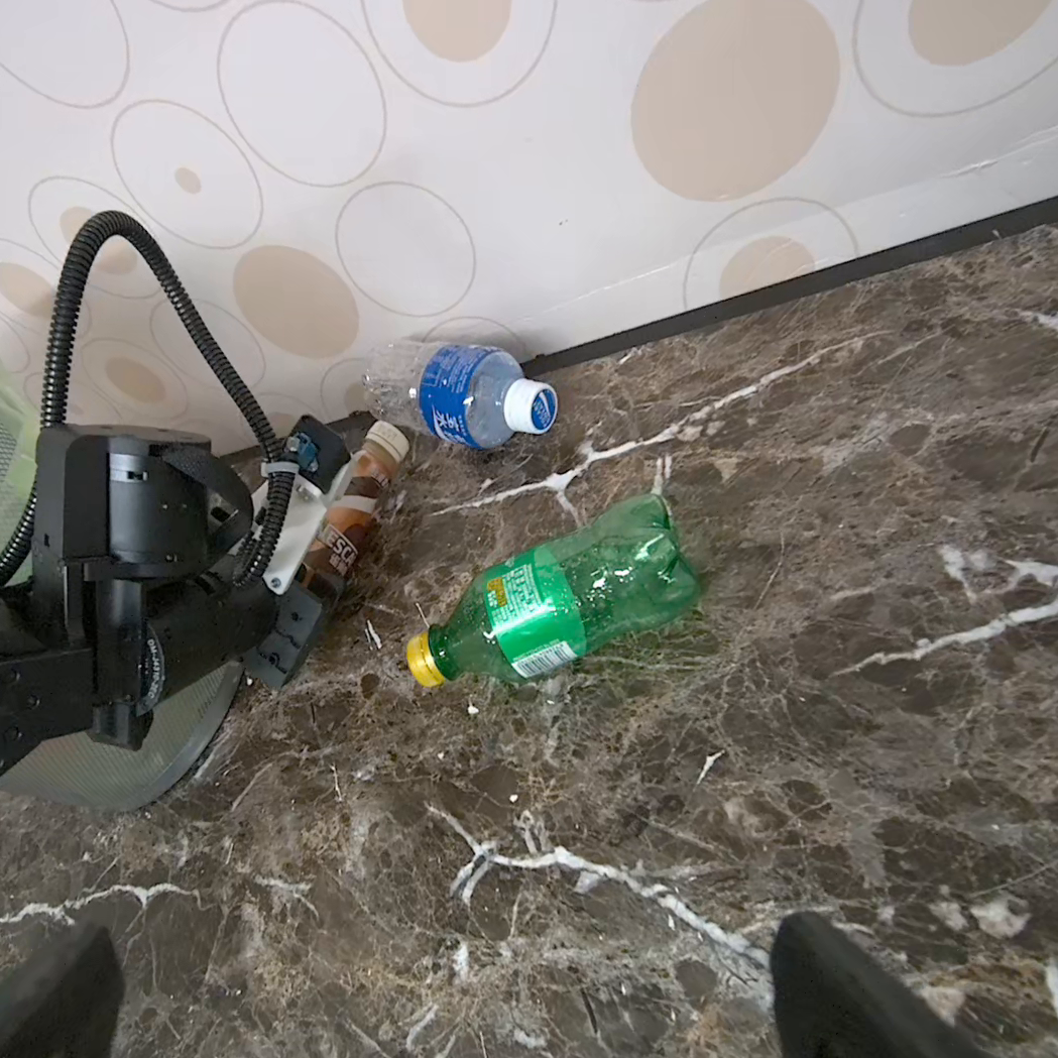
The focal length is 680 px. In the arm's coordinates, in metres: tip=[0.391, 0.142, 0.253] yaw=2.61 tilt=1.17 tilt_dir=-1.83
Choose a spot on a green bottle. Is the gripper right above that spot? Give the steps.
Green bottle: at (568, 596)
Spot straight below the gripper: (772, 1033)
Error right in the picture ≈ -0.038 m
Error up in the picture ≈ 0.169 m
Picture right, in the arm's axes = (cos(yaw), sin(yaw)) = (cos(2.61), sin(2.61)) = (-0.862, 0.507)
Picture up, in the arm's axes = (-sin(yaw), cos(yaw)) = (-0.507, -0.862)
Move = error right * picture right + error up * picture up = -0.038 * (-0.862, 0.507) + 0.169 * (-0.507, -0.862) = (-0.053, -0.165) m
New position = tip + move = (0.391, 0.142) + (-0.053, -0.165) = (0.338, -0.023) m
Length of the move = sqrt((-0.053)^2 + (-0.165)^2) = 0.173 m
Lined up (within 0.02 m)? 0.173 >= 0.02, so no
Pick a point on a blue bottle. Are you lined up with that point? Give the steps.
Blue bottle: at (467, 392)
Spot straight below the gripper: (772, 1033)
Error right in the picture ≈ -0.084 m
Error up in the picture ≈ 0.324 m
Picture right, in the arm's axes = (cos(yaw), sin(yaw)) = (cos(2.61), sin(2.61)) = (-0.862, 0.507)
Picture up, in the arm's axes = (-sin(yaw), cos(yaw)) = (-0.507, -0.862)
Move = error right * picture right + error up * picture up = -0.084 * (-0.862, 0.507) + 0.324 * (-0.507, -0.862) = (-0.092, -0.322) m
New position = tip + move = (0.391, 0.142) + (-0.092, -0.322) = (0.299, -0.180) m
Length of the move = sqrt((-0.092)^2 + (-0.322)^2) = 0.335 m
Lined up (within 0.02 m)? 0.335 >= 0.02, so no
